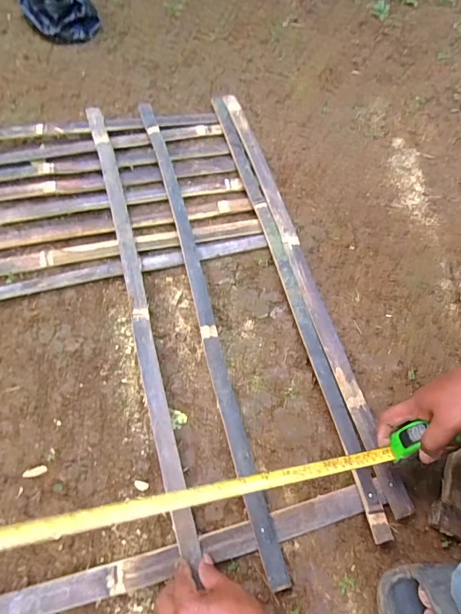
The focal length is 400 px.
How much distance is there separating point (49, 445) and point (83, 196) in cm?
45.6

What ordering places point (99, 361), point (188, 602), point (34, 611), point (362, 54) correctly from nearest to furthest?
point (188, 602), point (34, 611), point (99, 361), point (362, 54)

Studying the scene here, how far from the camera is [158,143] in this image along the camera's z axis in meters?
0.847

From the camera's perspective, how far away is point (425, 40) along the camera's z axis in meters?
1.079

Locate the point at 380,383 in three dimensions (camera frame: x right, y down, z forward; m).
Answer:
(0.229, 0.119, 0.584)

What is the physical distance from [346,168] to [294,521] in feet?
2.208

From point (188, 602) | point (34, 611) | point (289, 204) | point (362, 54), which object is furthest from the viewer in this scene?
point (362, 54)

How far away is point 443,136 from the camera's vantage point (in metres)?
0.897

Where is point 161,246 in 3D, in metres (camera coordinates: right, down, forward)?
(-0.113, -0.096, 0.717)

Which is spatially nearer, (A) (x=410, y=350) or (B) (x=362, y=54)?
(A) (x=410, y=350)

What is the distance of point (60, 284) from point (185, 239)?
0.211 meters

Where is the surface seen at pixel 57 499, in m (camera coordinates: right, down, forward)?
(-0.217, 0.247, 0.500)

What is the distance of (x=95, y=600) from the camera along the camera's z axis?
43.1 centimetres

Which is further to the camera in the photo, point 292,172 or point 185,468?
point 292,172

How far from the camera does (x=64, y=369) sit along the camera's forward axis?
596mm

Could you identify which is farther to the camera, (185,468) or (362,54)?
(362,54)

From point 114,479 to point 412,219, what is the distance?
2.225ft

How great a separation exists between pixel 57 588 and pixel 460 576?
447 millimetres

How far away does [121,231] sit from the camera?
0.710 metres

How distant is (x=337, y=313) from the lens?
0.654 meters

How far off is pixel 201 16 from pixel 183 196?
622 millimetres

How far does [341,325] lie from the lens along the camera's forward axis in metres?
0.641

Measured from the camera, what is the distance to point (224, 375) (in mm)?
564
